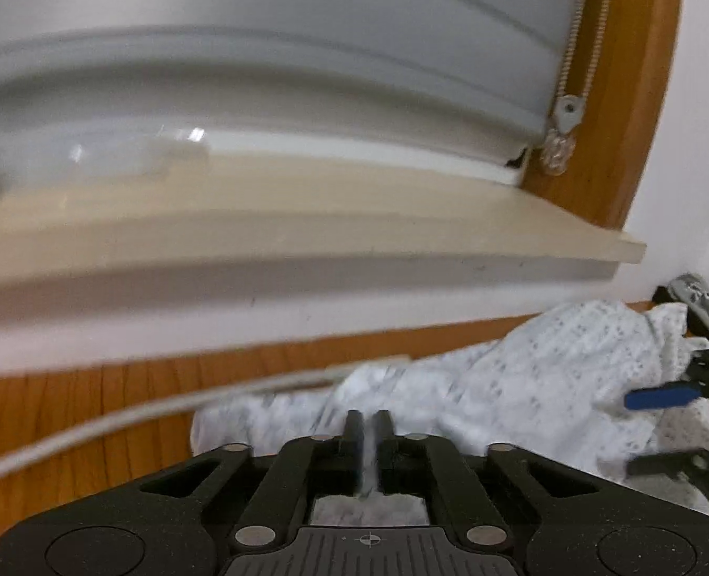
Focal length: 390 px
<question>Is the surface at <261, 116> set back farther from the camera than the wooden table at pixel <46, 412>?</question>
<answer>yes</answer>
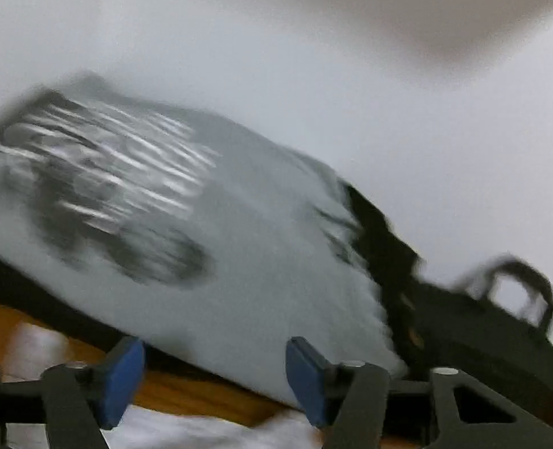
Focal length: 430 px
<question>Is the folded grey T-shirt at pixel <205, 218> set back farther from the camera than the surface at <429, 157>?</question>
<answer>no</answer>
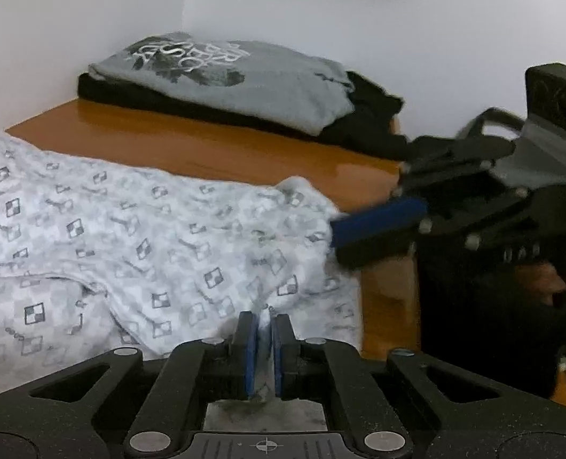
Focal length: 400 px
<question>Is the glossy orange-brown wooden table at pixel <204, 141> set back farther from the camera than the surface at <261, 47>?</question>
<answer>no</answer>
